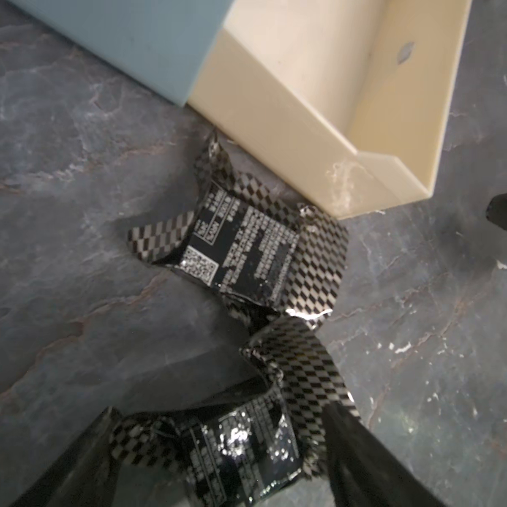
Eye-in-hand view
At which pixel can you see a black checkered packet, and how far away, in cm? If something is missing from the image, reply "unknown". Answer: (241, 254), 10.4 cm
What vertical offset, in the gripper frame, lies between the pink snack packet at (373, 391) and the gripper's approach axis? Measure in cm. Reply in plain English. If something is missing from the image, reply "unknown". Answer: unknown
